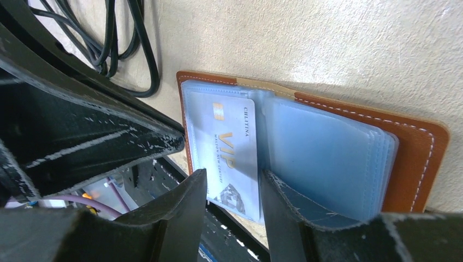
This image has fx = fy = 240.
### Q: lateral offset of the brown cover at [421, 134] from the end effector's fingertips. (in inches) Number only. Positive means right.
+2.8

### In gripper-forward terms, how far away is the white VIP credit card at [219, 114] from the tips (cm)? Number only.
2.7

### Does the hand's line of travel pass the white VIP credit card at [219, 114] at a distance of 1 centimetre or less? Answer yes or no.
No

